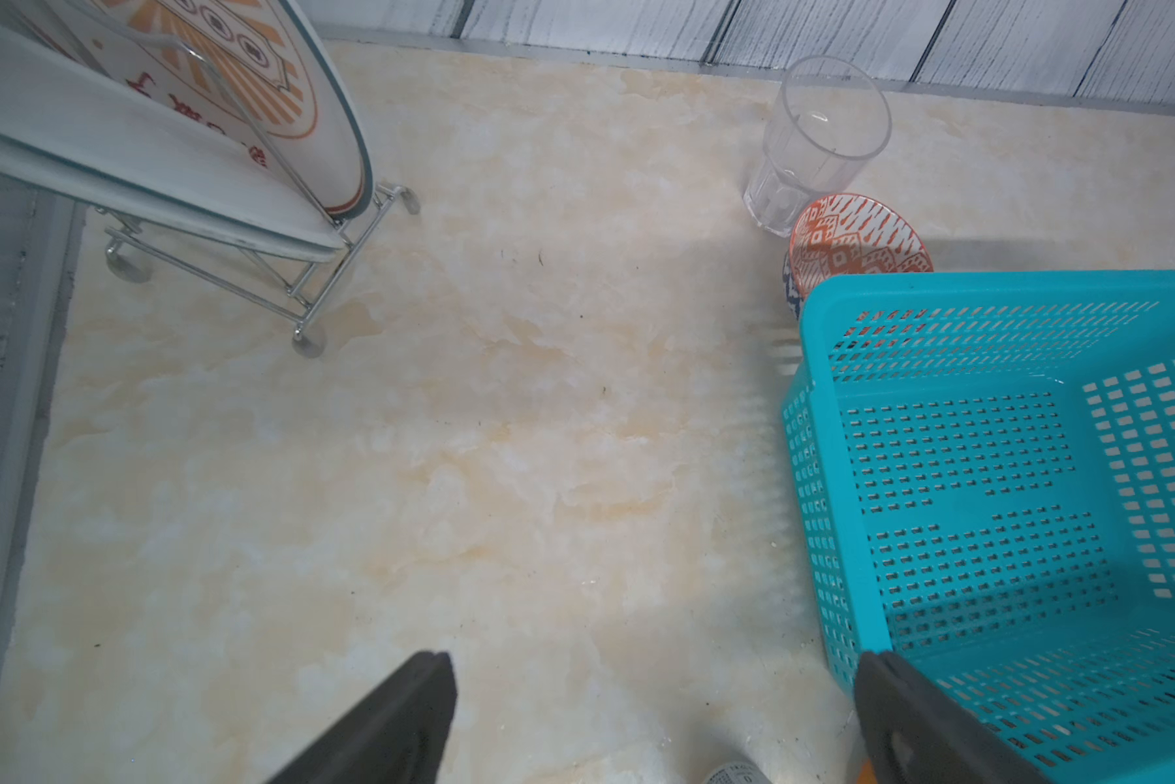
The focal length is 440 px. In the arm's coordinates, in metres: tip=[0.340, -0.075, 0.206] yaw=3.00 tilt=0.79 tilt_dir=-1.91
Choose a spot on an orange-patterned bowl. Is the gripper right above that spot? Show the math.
Orange-patterned bowl: pixel (850, 235)
Spot straight below the gripper: (579, 591)
Error right in the picture ≈ 0.194 m
Error up in the picture ≈ 0.238 m
Picture right, in the arm's axes = (cos(yaw), sin(yaw)) = (cos(3.00), sin(3.00)) = (-0.990, 0.141)
Picture up, in the arm's axes = (-sin(yaw), cos(yaw)) = (-0.141, -0.990)
Move = error right × picture right + error up × picture up = 0.194 × (-0.990, 0.141) + 0.238 × (-0.141, -0.990) = (-0.226, -0.208) m
New position = tip + move = (0.340, -0.075) + (-0.226, -0.208) = (0.114, -0.283) m
Distance to move = √((-0.226)² + (-0.208)²) = 0.307 m
Lined up (within 0.02 m)? 0.307 ≥ 0.02, so no
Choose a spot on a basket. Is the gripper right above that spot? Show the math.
Basket: pixel (1020, 423)
Spot straight below the gripper: (579, 591)
Error right in the picture ≈ 0.363 m
Error up in the picture ≈ 0.119 m
Picture right, in the arm's axes = (cos(yaw), sin(yaw)) = (cos(3.00), sin(3.00)) = (-0.990, 0.141)
Picture up, in the arm's axes = (-sin(yaw), cos(yaw)) = (-0.141, -0.990)
Move = error right × picture right + error up × picture up = 0.363 × (-0.990, 0.141) + 0.119 × (-0.141, -0.990) = (-0.376, -0.067) m
New position = tip + move = (0.340, -0.075) + (-0.376, -0.067) = (-0.036, -0.142) m
Distance to move = √((-0.376)² + (-0.067)²) = 0.382 m
Lined up (within 0.02 m)? 0.382 ≥ 0.02, so no
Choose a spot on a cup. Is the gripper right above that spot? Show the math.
Cup: pixel (816, 172)
Spot straight below the gripper: (579, 591)
Error right in the picture ≈ 0.149 m
Error up in the picture ≈ 0.258 m
Picture right, in the arm's axes = (cos(yaw), sin(yaw)) = (cos(3.00), sin(3.00)) = (-0.990, 0.141)
Picture up, in the arm's axes = (-sin(yaw), cos(yaw)) = (-0.141, -0.990)
Move = error right × picture right + error up × picture up = 0.149 × (-0.990, 0.141) + 0.258 × (-0.141, -0.990) = (-0.184, -0.234) m
New position = tip + move = (0.340, -0.075) + (-0.184, -0.234) = (0.156, -0.309) m
Distance to move = √((-0.184)² + (-0.234)²) = 0.298 m
Lined up (within 0.02 m)? 0.298 ≥ 0.02, so no
